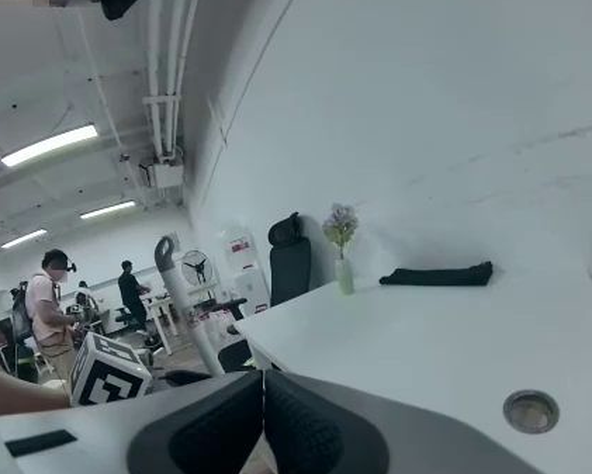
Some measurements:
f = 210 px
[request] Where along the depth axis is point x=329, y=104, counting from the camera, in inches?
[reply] About 35.1 in.
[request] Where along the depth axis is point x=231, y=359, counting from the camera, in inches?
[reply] About 47.9 in.
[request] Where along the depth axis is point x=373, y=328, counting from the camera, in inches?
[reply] About 17.8 in.
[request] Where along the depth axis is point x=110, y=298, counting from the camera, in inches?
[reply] About 156.6 in.
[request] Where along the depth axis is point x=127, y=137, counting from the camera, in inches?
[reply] About 109.0 in.
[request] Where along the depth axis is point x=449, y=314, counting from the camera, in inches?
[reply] About 15.8 in.
